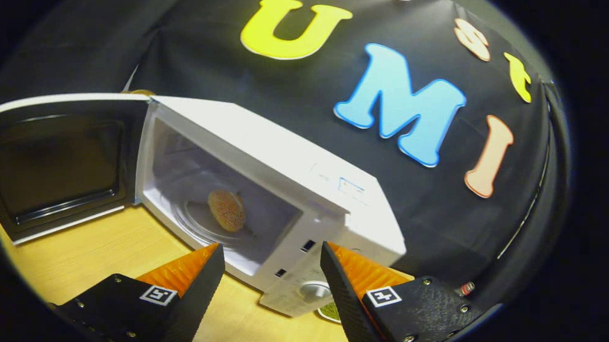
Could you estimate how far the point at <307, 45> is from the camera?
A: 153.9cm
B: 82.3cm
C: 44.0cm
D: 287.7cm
C
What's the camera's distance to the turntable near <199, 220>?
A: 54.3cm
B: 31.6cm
B
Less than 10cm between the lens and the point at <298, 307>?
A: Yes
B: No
B
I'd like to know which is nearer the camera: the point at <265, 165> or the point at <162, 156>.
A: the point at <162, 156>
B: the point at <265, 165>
B
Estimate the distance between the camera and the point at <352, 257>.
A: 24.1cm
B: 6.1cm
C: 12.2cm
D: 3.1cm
C
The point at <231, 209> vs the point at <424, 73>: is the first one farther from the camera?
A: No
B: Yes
A
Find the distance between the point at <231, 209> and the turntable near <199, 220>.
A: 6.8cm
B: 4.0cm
A
